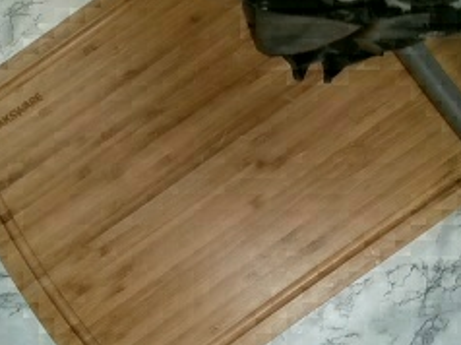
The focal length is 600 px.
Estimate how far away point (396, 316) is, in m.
0.45
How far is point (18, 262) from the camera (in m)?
0.46
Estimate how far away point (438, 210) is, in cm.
43.5
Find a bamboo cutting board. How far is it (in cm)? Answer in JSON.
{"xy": [194, 188], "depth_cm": 45.3}
